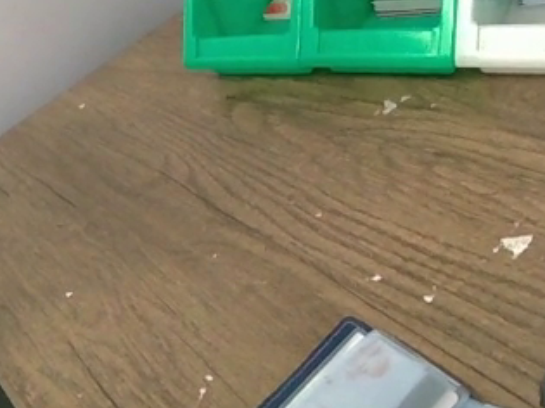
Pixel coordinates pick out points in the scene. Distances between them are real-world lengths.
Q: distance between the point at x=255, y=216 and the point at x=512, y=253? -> It's about 16.6 cm.
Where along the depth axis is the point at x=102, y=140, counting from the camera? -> Somewhere near 60.2 cm.
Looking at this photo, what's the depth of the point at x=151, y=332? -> The point at x=151, y=332 sits about 41.7 cm away.
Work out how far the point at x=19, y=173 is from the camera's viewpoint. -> About 60.6 cm from the camera.
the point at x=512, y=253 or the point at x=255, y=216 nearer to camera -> The point at x=512, y=253 is the nearer one.
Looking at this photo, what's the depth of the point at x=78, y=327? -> I'd estimate 43.9 cm.
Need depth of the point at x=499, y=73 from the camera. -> It's about 49.2 cm away.
